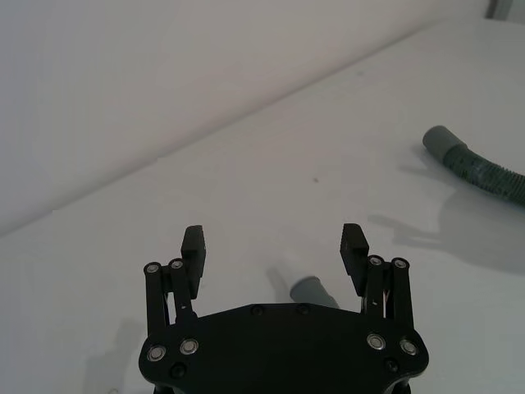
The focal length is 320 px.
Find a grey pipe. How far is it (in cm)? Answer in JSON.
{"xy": [487, 176], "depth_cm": 31.6}
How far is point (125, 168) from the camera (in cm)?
41.5
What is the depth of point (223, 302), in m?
0.272
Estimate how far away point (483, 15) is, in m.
0.730
